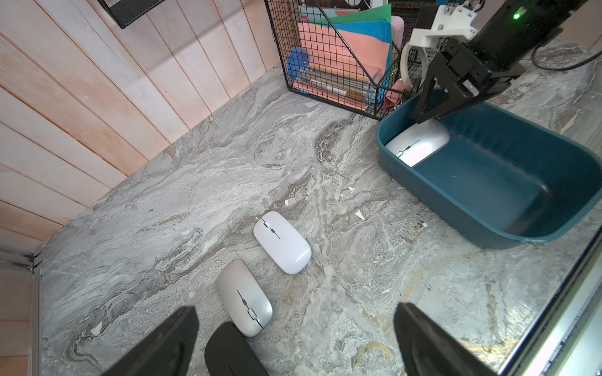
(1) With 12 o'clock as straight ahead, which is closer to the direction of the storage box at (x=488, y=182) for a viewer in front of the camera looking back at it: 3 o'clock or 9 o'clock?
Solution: 9 o'clock
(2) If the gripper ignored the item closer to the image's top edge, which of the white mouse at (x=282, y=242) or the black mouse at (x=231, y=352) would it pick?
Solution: the black mouse
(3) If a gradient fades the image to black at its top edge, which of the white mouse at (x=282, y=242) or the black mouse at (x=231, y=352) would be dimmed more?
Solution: the white mouse
